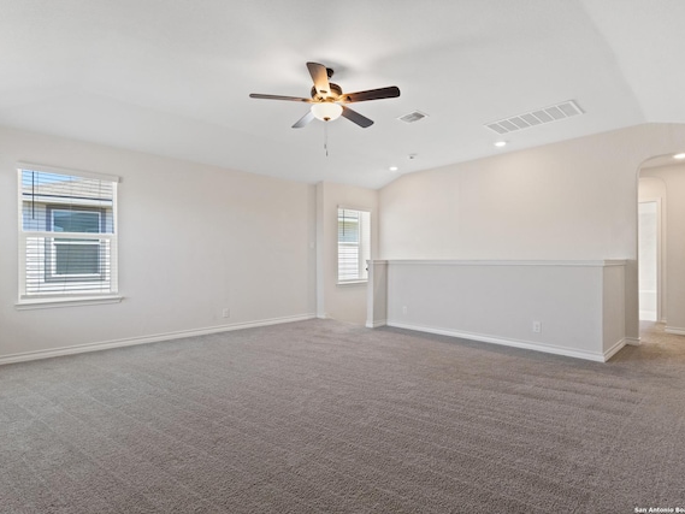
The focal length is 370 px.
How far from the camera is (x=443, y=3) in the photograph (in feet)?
8.01

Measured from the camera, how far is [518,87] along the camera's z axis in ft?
11.7

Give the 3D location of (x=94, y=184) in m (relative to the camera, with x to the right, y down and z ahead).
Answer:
(-3.08, -0.90, 4.71)

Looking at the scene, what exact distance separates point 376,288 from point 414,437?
383 centimetres

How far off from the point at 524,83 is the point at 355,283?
15.7 ft

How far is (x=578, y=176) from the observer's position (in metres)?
5.01

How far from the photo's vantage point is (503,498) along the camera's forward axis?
1.73 metres

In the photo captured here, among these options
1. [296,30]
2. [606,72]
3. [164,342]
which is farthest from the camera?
[164,342]

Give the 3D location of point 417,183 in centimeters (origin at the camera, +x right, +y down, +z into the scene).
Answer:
(143, -140, 702)

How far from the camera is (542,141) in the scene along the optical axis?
17.0ft

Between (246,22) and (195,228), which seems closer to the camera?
(246,22)

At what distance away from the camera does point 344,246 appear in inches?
291

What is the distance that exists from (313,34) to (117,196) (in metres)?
3.46

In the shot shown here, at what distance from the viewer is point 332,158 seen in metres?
6.05

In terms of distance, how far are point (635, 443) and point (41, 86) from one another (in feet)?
18.0

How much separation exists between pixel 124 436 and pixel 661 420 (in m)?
3.61

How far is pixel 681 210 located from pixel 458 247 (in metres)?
3.31

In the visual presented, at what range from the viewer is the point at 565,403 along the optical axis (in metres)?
2.83

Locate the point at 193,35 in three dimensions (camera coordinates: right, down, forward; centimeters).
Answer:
(-111, -165, 280)

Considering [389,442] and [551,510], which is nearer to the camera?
[551,510]

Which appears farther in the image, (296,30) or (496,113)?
(496,113)

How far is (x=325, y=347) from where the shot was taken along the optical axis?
15.6 feet

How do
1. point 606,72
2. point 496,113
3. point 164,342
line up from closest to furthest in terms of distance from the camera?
point 606,72, point 496,113, point 164,342
